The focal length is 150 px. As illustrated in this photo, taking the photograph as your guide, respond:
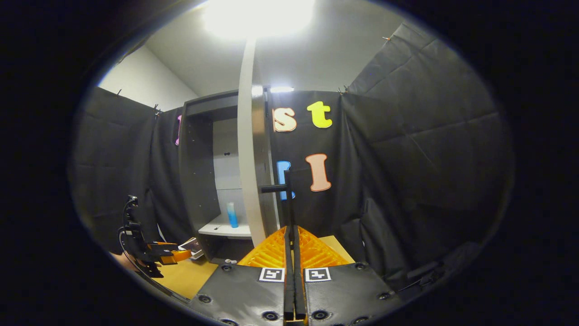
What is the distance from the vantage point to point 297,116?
3.613 feet

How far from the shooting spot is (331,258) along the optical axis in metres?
0.07

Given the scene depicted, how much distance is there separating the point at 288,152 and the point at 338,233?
0.85 meters

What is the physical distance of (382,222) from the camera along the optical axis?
0.78m

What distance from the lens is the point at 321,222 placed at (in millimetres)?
1034

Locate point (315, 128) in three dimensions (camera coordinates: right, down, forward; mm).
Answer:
(202, -346, 1112)

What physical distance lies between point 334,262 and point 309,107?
1249mm

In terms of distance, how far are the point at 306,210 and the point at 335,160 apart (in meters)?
0.50

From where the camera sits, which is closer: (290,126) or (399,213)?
(399,213)

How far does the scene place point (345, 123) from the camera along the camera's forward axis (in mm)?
1158

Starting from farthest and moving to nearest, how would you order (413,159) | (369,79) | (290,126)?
(290,126) → (369,79) → (413,159)

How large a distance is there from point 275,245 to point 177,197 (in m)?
1.03

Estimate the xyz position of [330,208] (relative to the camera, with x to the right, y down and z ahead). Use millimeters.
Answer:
(315, 378, 1062)

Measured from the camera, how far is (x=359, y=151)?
102.9 cm

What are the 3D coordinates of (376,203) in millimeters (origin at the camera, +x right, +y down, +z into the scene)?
(608, 301, 867)

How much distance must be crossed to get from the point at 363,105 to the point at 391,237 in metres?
1.05

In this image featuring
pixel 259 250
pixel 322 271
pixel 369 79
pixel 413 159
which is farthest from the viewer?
pixel 369 79

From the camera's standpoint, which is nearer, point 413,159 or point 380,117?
point 413,159

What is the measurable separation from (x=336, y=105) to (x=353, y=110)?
23.3 cm

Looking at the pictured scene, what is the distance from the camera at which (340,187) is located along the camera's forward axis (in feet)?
3.57

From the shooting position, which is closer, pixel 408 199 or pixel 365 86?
pixel 408 199

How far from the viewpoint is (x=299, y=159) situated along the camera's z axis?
1043 mm

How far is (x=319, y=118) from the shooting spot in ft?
3.73
